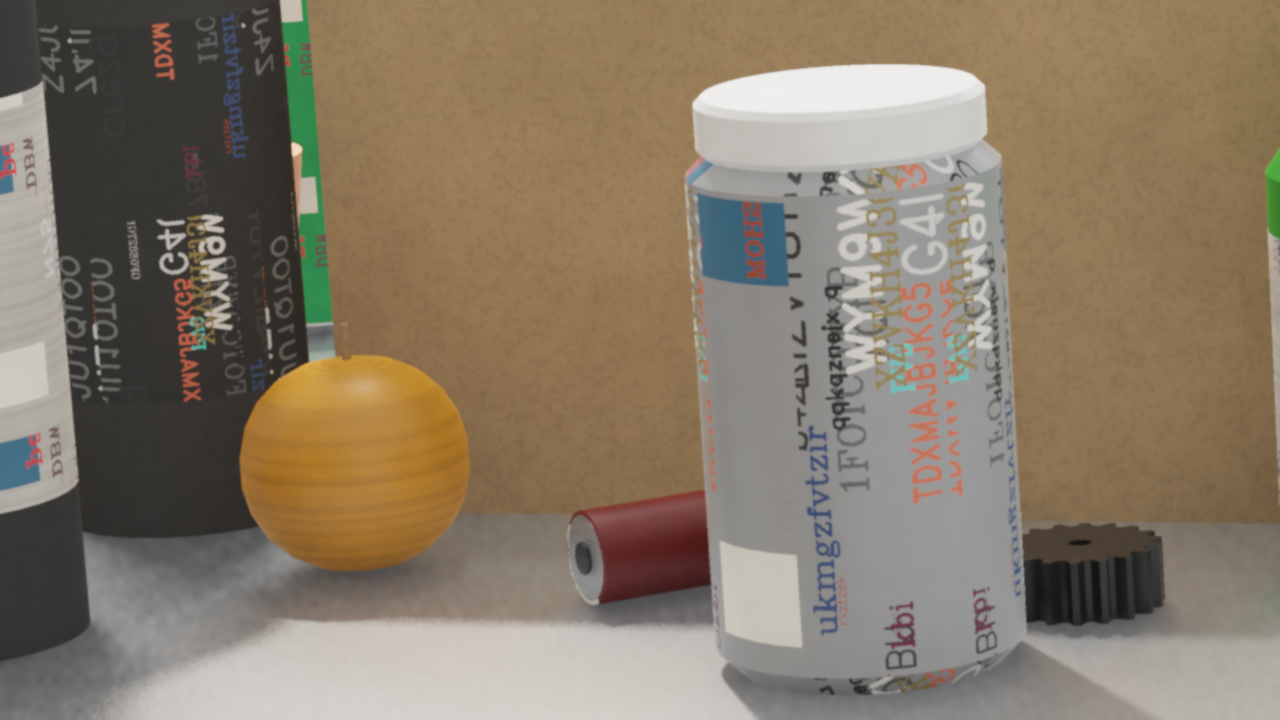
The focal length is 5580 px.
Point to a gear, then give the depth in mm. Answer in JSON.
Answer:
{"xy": [1091, 573], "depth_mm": 1452}

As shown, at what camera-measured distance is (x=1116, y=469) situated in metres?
1.56

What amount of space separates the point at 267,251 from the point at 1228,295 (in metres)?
0.28

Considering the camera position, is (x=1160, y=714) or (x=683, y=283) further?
(x=683, y=283)

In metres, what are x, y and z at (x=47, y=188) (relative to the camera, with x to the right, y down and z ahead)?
(-0.158, -0.046, 1.492)

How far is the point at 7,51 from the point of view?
1470mm

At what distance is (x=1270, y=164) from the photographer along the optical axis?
1470 mm

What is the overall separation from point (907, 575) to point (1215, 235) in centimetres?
19.2

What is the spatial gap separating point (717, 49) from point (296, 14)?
12.92 inches

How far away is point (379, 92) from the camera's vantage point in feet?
5.25

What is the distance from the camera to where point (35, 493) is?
4.890 ft

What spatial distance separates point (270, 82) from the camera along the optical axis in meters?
1.61

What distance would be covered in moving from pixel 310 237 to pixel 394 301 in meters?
0.27

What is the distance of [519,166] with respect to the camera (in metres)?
1.59

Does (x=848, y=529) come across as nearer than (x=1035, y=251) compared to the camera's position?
Yes

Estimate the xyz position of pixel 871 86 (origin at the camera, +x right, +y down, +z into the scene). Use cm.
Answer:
(5.8, -6.9, 140.2)

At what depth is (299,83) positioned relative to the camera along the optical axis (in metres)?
1.87

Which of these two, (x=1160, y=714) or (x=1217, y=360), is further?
(x=1217, y=360)
